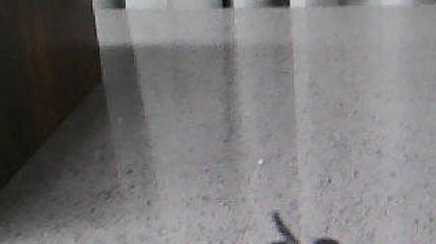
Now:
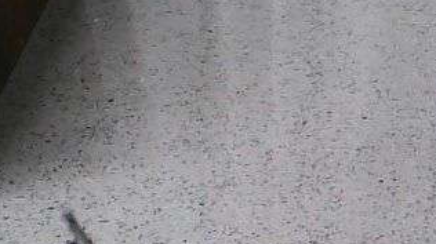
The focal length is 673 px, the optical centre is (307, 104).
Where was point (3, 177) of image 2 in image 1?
[10, 231]
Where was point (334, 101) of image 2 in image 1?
[361, 164]
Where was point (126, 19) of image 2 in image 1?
[150, 118]
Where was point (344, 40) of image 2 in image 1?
[368, 123]
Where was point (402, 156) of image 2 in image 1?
out of view
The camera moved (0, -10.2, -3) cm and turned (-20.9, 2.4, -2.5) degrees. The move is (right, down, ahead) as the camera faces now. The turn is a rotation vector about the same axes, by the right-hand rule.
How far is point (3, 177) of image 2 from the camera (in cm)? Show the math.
In image 1: (10, 231)
Lens distortion: small
With the camera's turn undone = (10, 231) rotated by (20.9, -2.4, 2.5) degrees = (-25, -31)
Shift in y = -31 - 177 = -208 px
Pixels from centre = -31 - 104 = -135 px
Depth = (focal length * move down - pixels from centre * move ahead) / shift = (673 * (-10.2) - (-135) * (-3)) / (-208) = (-6864.6 - 405) / (-208) = -7269.6 / (-208) = 35.0 cm
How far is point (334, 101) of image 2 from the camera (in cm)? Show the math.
In image 1: (361, 164)
Lens distortion: small
With the camera's turn undone = (361, 164) rotated by (20.9, -2.4, 2.5) degrees = (337, -85)
Shift in y = -85 - 101 = -186 px
Pixels from centre = -85 - 104 = -189 px
Depth = (focal length * move down - pixels from centre * move ahead) / shift = (673 * (-10.2) - (-189) * (-3)) / (-186) = (-6864.6 - 567) / (-186) = -7431.6 / (-186) = 40.0 cm
